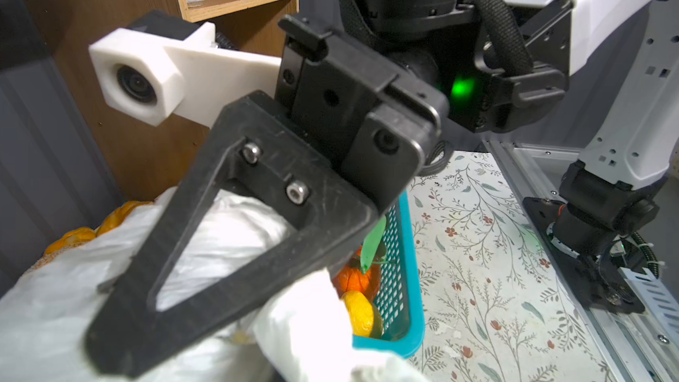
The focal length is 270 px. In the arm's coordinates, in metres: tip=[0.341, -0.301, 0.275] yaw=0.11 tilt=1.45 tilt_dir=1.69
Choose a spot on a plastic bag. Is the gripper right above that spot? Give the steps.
Plastic bag: pixel (50, 317)
Spot straight below the gripper: (306, 318)
Gap right in the picture ≈ -0.062 m
Gap up in the picture ≈ -0.014 m
Picture right, in the arm's axes = (cos(yaw), sin(yaw)) = (cos(0.11), sin(0.11)) = (0.994, 0.110)
Picture up, in the arm's axes = (-sin(yaw), cos(yaw)) = (-0.110, 0.994)
Move = gap right * picture right + gap up * picture up = -0.062 * (0.994, 0.110) + (-0.014) * (-0.110, 0.994) = (-0.060, -0.021) m
Target = tip + move = (0.341, -0.301) + (-0.060, -0.021) = (0.281, -0.322) m
Distance to move = sqrt((-0.060)^2 + (-0.021)^2) = 0.064 m
Lined up (within 0.02 m)? 0.064 >= 0.02, so no
